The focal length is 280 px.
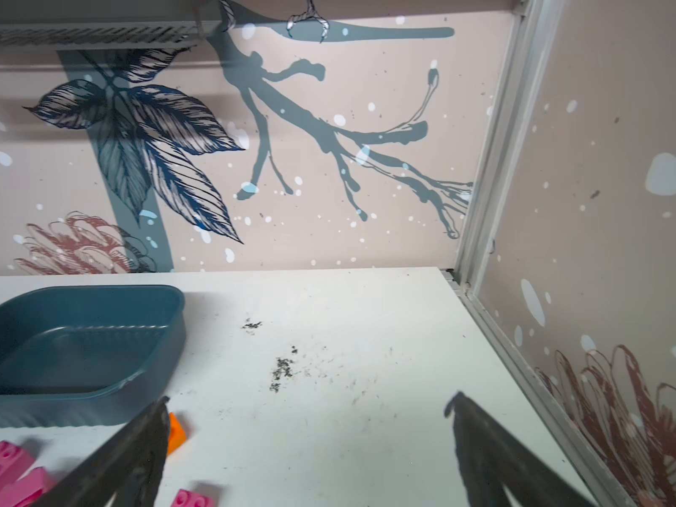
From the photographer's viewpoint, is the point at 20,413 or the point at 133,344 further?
the point at 133,344

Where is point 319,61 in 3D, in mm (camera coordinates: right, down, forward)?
(-28, -263, 413)

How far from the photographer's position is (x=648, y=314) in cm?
28.4

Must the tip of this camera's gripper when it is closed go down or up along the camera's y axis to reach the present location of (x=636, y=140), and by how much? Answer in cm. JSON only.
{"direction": "up", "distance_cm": 14.7}

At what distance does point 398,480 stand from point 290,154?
1.388 ft

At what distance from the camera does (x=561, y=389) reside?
1.259 feet

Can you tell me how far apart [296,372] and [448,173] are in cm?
38.6

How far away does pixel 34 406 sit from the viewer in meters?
0.250

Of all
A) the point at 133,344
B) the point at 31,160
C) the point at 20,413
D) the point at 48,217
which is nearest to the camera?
the point at 20,413

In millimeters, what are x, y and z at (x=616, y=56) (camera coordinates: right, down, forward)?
(271, -181, 302)

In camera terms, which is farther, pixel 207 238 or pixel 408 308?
pixel 207 238

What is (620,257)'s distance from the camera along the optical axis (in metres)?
0.304

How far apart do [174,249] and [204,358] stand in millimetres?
252

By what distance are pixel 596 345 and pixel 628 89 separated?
0.241 m

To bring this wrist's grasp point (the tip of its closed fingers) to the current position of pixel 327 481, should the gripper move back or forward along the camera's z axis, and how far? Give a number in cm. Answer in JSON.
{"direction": "forward", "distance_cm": 16.8}

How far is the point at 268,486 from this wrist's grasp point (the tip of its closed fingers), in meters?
0.225

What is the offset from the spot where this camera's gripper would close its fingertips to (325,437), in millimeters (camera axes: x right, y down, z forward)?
(-4, 127, 200)

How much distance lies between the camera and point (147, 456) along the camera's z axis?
3.05 inches

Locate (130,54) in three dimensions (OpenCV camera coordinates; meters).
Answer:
(-0.302, -0.271, 0.384)

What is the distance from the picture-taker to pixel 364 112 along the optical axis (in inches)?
17.69

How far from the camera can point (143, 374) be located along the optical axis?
0.886 ft

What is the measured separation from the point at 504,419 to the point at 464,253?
0.295 meters

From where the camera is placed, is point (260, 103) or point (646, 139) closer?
point (646, 139)

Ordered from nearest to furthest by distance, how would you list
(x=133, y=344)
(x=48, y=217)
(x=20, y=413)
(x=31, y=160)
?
(x=20, y=413) < (x=133, y=344) < (x=31, y=160) < (x=48, y=217)

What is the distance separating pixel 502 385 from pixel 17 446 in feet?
1.669

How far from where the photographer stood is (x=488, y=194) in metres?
0.494

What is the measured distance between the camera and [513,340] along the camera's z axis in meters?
0.467
